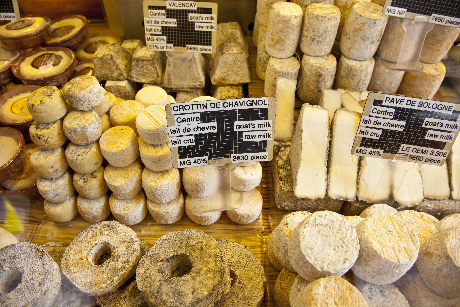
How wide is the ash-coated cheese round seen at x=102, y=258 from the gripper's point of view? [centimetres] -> 9.8
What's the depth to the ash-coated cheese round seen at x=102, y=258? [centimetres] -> 49.8
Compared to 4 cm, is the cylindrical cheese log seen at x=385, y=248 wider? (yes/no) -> Yes.
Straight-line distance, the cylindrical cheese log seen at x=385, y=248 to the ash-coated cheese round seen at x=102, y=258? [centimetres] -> 34.5
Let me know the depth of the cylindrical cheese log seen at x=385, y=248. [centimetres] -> 41.2
